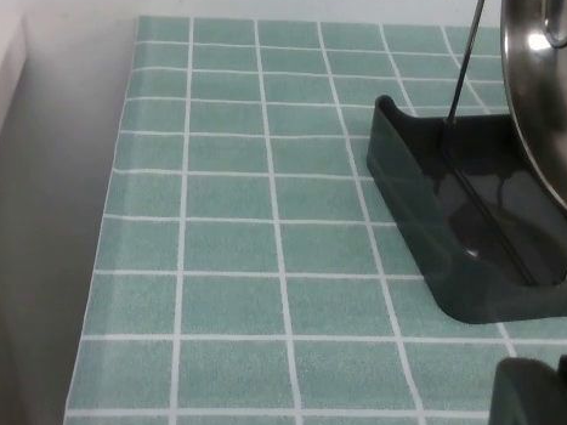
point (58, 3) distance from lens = 57.8 cm
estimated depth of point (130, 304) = 34.6 cm
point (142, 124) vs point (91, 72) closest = point (142, 124)
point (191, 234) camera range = 39.2 cm
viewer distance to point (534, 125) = 41.8 cm
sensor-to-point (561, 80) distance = 41.2 cm
